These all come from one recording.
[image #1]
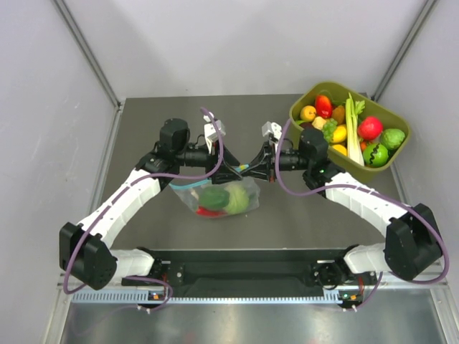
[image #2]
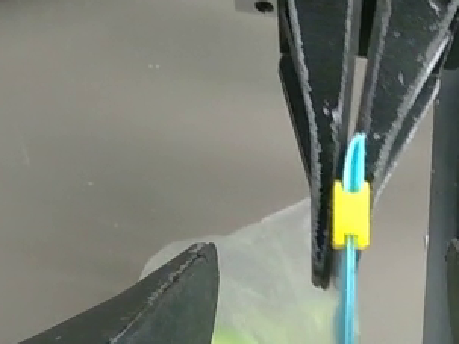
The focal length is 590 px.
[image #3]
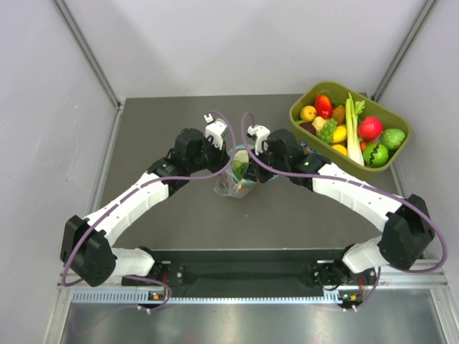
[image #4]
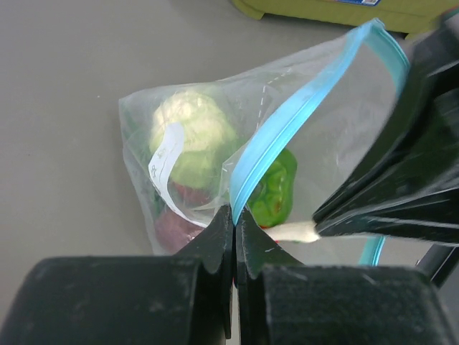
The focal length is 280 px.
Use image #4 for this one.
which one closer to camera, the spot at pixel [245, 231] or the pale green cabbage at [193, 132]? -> Checking the spot at pixel [245, 231] against the pale green cabbage at [193, 132], the one with less depth is the spot at pixel [245, 231].
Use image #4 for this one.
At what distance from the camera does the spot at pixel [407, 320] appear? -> The camera is separated from the spot at pixel [407, 320] by 3.0 cm.
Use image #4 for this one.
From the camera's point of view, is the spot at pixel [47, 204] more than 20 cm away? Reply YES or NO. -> YES.
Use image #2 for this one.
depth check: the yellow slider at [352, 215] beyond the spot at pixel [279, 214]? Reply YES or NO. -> NO.
